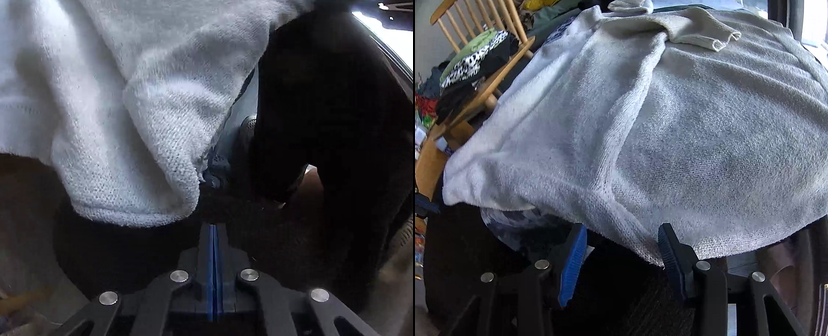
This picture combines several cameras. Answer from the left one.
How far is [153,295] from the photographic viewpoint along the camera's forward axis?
0.066 metres

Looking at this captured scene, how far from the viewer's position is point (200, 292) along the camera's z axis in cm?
7.2

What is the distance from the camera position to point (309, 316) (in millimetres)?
58

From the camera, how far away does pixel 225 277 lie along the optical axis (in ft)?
0.255

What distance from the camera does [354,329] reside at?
0.050 metres

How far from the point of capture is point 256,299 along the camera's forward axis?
2.63 inches

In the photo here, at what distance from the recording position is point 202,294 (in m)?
0.072
